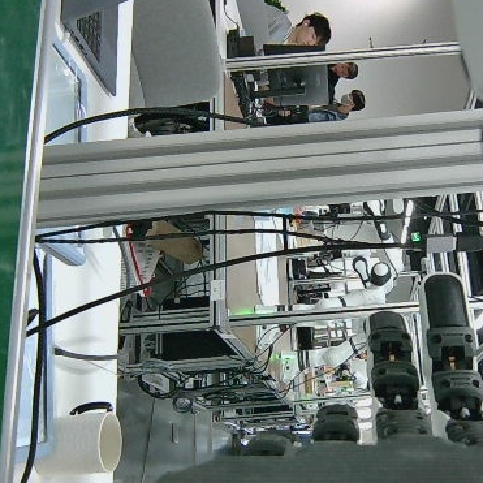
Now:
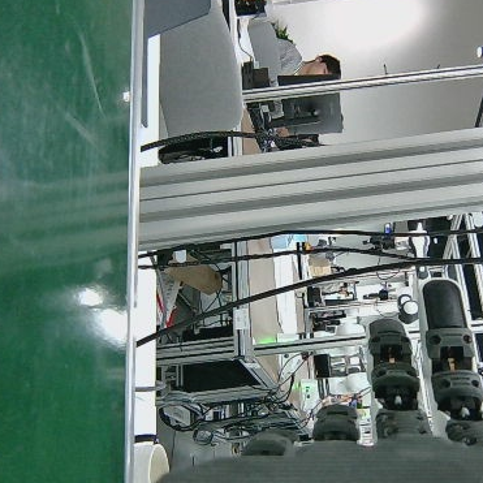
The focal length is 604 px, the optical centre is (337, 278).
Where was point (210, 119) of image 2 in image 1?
[188, 88]
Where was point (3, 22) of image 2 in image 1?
out of view
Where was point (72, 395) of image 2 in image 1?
out of view
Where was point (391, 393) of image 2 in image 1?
on the gripper
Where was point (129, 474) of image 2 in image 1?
[11, 443]
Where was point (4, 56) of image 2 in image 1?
out of view
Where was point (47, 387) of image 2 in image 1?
out of view
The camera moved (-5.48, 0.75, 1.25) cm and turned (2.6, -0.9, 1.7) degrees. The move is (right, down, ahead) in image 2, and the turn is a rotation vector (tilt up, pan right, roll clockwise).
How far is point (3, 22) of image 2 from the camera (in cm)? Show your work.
Match in image 1: out of view, so can't triangulate
Estimated depth ~ 20.8 cm
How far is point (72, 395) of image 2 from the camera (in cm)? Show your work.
Match in image 1: out of view, so can't triangulate
Estimated depth ~ 22.6 cm
